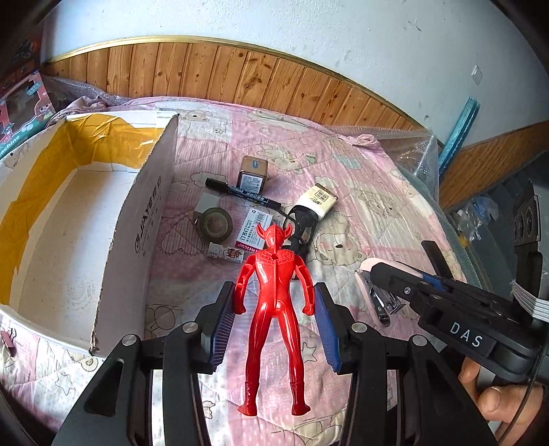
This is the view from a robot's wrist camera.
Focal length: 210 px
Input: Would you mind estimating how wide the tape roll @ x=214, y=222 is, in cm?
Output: 4.8 centimeters.
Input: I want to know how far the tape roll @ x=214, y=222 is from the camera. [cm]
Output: 28.3 centimeters.
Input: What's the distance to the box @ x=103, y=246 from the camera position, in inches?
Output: 8.4 inches.
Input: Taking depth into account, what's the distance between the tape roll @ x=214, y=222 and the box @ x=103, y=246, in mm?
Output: 165 millimeters.
